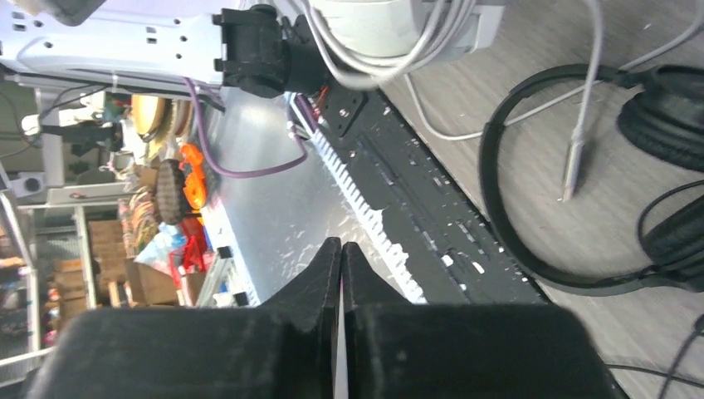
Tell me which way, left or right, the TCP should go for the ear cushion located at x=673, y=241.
right

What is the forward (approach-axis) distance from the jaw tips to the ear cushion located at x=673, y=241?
0.8 inches

